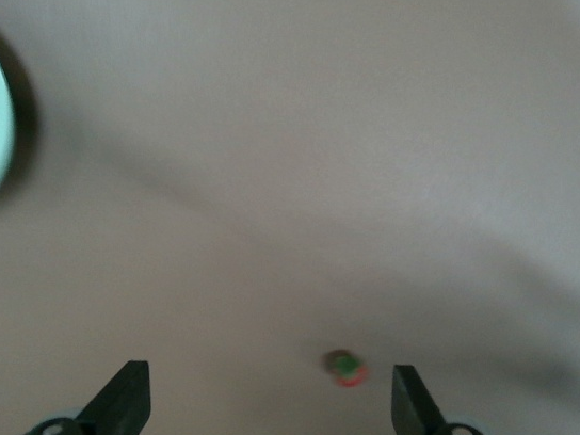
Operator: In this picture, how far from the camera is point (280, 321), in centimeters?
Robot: Around 41.2 centimeters.
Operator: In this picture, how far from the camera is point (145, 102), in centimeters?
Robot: Around 36.2 centimeters.
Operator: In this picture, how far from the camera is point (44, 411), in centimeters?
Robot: Around 42.0 centimeters.
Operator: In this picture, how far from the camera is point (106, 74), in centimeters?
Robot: Around 35.5 centimeters.
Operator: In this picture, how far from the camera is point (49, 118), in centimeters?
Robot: Around 36.0 centimeters.
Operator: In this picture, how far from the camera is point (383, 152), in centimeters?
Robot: Around 38.0 centimeters.
